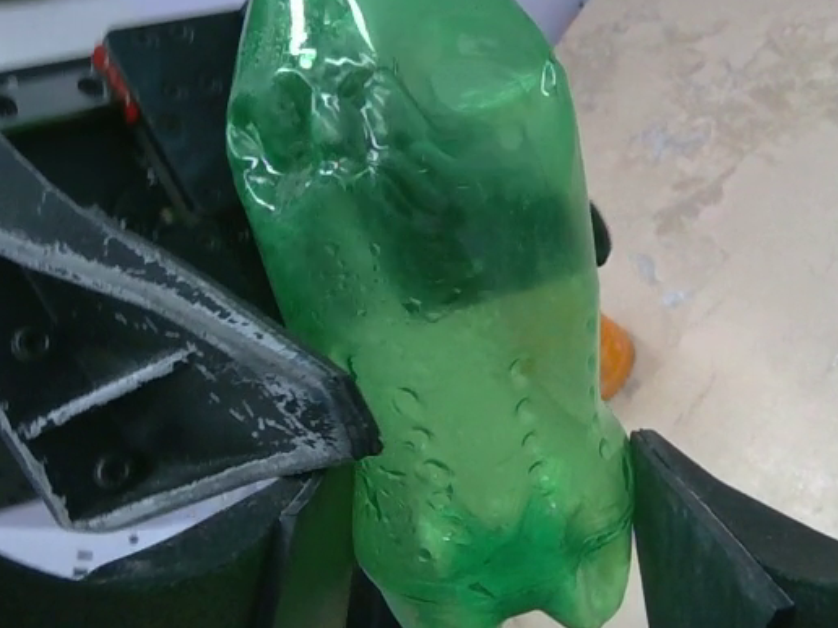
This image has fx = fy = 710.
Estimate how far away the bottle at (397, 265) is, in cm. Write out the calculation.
True span ≈ 5.3 cm
Opposite edges: (272, 286), (591, 233)
Apparent span = √((591 - 272)² + (286 - 233)²) = 323 px
Depth = focal length · true span / apparent span = 710 · 5.3 / 323 = 11.7 cm
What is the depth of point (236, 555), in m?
0.076
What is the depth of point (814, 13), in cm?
53.3
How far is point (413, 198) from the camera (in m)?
0.103
